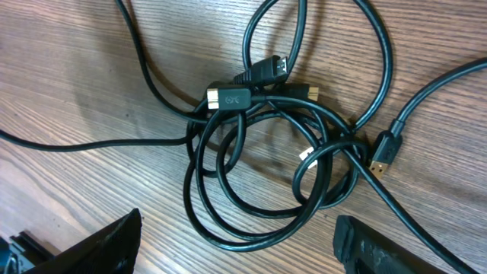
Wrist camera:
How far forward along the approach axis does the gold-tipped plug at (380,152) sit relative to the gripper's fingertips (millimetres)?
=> The gold-tipped plug at (380,152) is 65 millimetres ahead.
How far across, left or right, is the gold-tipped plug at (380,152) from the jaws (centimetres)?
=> 8.8 centimetres to the right, roughly.
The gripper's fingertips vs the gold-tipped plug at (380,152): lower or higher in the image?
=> In the image, the gripper's fingertips appear lower than the gold-tipped plug at (380,152).
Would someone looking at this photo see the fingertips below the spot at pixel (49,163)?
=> Yes.
